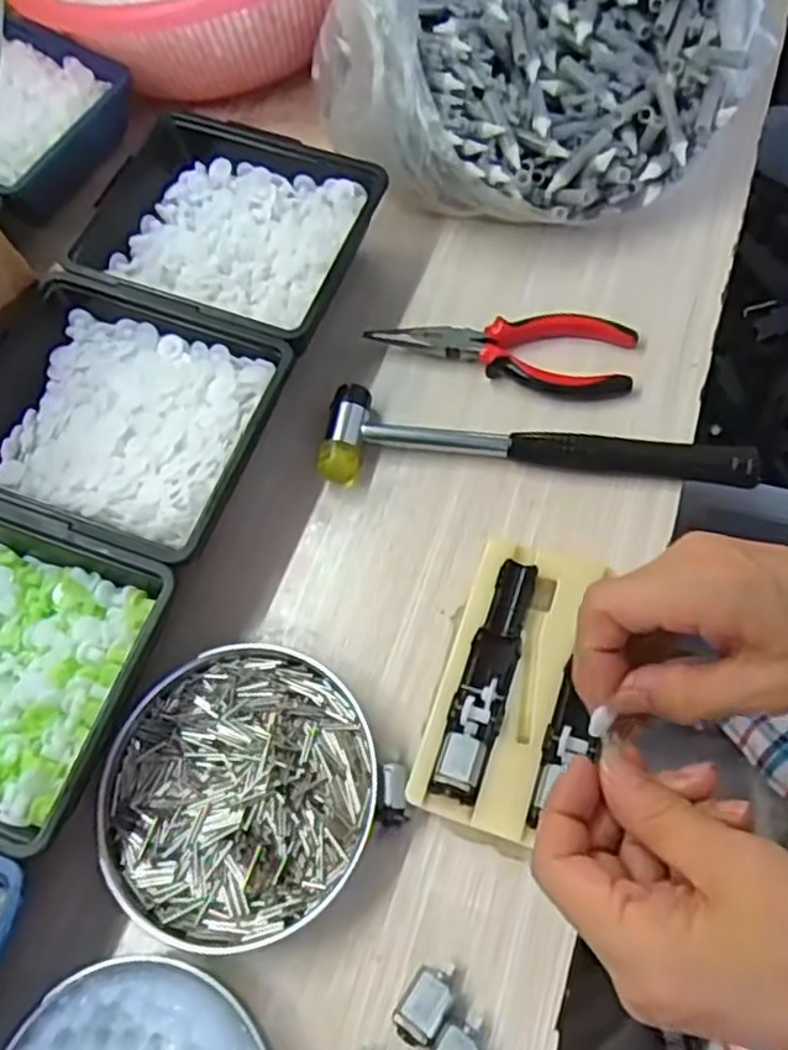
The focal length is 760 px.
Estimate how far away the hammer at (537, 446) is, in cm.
43.1
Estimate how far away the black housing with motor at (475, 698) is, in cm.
37.0
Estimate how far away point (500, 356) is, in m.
0.45
